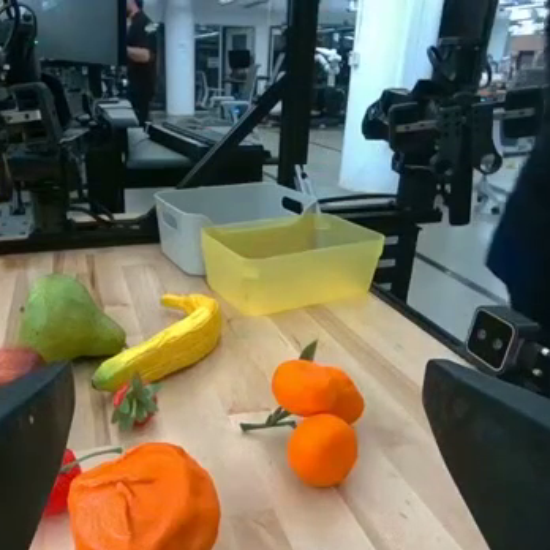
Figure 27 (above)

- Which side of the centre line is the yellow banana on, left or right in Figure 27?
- left
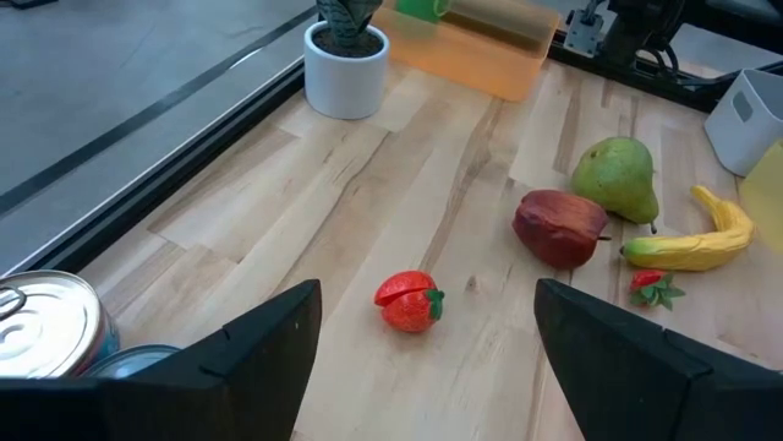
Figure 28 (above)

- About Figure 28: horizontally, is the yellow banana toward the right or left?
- right
